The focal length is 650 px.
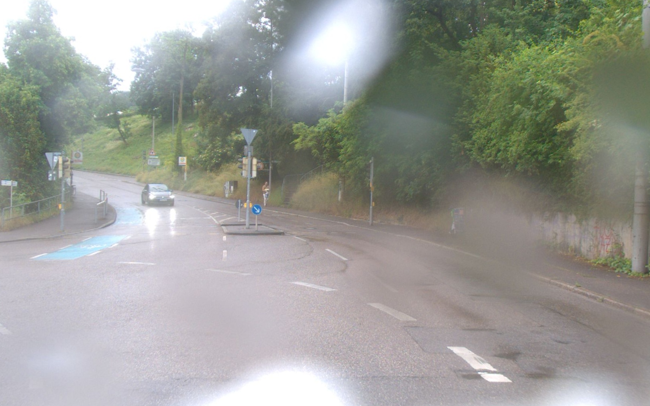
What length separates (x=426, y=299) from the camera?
10711 mm

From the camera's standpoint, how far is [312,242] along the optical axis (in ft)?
74.1

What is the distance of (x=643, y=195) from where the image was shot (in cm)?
1391

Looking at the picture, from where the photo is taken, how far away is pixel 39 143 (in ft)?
108

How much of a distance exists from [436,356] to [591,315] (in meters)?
3.94

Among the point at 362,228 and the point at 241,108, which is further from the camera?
the point at 241,108

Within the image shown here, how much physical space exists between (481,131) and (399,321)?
12443mm

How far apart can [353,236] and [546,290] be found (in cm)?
1526

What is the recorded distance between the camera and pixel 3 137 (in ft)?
108

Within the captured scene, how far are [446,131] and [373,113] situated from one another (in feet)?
30.5

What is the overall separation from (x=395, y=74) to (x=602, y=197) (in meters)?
16.5

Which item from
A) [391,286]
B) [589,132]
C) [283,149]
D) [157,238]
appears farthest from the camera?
[283,149]

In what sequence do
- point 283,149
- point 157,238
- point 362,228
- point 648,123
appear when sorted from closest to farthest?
point 648,123 → point 157,238 → point 362,228 → point 283,149

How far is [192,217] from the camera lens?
1444 inches

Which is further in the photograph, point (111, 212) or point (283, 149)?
point (283, 149)

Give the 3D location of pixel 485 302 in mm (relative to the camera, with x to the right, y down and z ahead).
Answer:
(2615, 1551, 10457)

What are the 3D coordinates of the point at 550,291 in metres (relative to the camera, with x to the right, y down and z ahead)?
(4.27, 1.59, 12.09)

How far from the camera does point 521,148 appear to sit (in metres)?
18.1

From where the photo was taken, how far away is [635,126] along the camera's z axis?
13420mm

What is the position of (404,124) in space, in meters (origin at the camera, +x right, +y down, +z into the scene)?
(3.18, -3.02, 25.92)

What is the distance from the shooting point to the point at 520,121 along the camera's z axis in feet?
61.1

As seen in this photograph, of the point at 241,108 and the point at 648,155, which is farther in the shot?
the point at 241,108

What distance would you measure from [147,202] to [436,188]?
76.3 feet
